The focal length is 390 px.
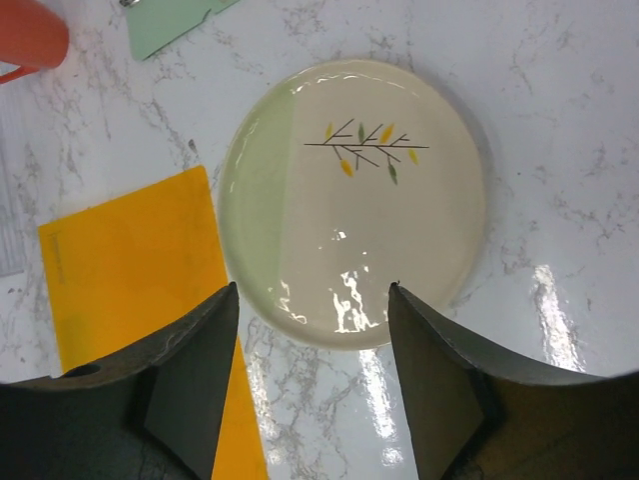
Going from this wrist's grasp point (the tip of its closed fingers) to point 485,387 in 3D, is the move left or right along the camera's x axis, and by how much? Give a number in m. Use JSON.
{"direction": "right", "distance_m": 0.030}

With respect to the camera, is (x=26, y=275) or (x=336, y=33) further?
(x=26, y=275)

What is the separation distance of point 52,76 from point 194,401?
51.7 centimetres

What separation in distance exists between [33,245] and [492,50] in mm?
538

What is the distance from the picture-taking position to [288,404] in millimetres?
320

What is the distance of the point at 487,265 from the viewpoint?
0.822 ft

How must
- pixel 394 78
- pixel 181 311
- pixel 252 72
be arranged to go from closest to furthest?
pixel 394 78 → pixel 252 72 → pixel 181 311

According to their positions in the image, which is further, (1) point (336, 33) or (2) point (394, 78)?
(1) point (336, 33)

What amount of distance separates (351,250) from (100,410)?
24.4cm

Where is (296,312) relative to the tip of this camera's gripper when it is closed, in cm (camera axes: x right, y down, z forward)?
(-1.5, 3.7, 16.6)

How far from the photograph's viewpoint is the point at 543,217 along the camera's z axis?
0.773ft

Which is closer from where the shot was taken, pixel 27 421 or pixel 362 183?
pixel 27 421

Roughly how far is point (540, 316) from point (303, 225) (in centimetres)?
17.5

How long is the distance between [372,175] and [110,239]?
28.4cm

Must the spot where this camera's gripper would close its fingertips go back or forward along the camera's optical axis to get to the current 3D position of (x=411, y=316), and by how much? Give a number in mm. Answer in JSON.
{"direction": "back", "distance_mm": 37}

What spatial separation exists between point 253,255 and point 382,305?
4.67 inches

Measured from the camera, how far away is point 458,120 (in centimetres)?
25.4

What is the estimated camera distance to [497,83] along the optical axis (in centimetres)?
24.6

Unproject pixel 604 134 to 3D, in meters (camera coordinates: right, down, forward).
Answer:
(0.164, -0.061, 0.221)

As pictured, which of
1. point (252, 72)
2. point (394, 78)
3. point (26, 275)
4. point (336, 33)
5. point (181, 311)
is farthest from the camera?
point (26, 275)

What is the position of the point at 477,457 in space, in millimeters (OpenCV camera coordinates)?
(29, 39, 69)

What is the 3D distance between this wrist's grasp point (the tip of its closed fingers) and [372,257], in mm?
142

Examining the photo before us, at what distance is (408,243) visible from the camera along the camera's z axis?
0.894ft

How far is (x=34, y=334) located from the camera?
0.49m

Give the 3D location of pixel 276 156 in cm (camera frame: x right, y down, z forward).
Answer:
(-3.4, -6.9, 31.9)

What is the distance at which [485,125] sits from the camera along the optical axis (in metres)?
0.25

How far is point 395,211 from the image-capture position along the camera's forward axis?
27.6 centimetres
